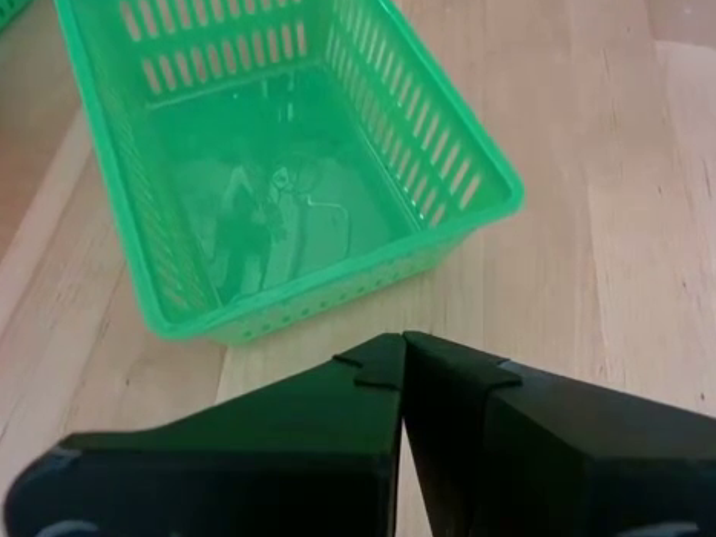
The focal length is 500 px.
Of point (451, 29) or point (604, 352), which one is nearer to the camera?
point (604, 352)

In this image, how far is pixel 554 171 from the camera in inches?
10.05

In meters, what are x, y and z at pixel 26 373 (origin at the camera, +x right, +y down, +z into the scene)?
(-0.130, 0.041, 0.193)

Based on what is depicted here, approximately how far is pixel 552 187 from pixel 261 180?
0.473 feet

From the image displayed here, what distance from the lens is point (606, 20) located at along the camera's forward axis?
1.054 feet

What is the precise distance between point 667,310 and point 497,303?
7.7 cm

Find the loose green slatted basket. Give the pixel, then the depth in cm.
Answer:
(276, 158), 24.0 cm

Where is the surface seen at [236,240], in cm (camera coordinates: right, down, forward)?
(-5.2, -1.2, 21.5)

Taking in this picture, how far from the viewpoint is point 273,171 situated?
9.31 inches

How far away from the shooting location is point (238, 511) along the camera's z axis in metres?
0.04

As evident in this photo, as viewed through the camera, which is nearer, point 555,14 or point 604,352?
point 604,352

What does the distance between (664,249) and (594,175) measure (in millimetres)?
50

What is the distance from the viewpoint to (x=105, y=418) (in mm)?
186

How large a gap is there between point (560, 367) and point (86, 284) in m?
0.20

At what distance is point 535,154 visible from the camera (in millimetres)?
260

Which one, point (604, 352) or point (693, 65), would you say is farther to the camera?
point (693, 65)

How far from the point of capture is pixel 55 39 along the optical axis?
288 millimetres

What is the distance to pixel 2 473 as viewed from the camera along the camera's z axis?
171mm
